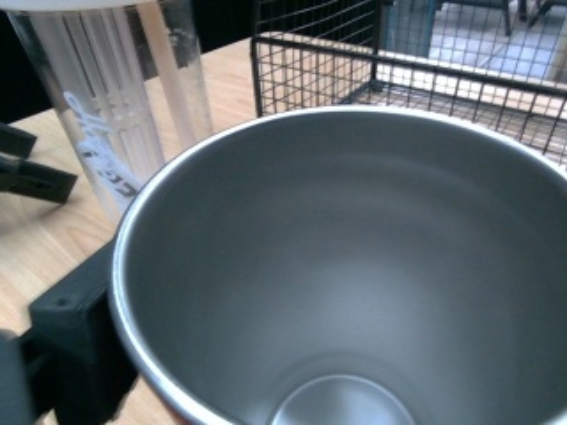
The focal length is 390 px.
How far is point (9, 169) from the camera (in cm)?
24.5
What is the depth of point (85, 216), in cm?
27.8
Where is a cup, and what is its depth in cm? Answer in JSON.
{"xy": [112, 48], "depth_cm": 15.3}
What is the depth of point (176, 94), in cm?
17.8
